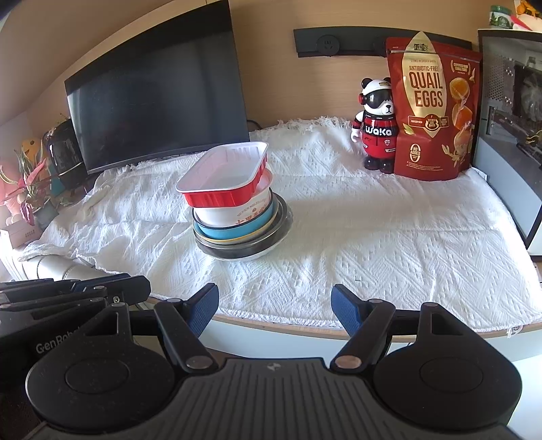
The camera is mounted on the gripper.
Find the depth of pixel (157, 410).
I'd estimate 0.038 m.
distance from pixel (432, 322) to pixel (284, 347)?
Approximately 0.305 m.
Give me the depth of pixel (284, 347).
Its depth is about 0.341 m.
